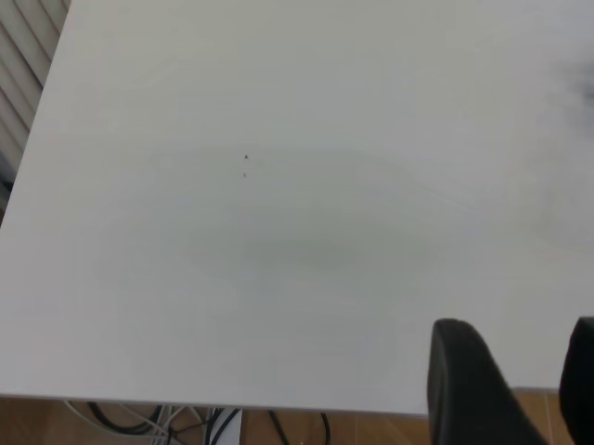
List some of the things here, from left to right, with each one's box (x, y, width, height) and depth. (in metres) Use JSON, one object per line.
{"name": "white radiator", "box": [0, 0, 71, 184], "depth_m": 0.719}
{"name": "black cable", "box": [87, 402, 75, 34], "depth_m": 1.466}

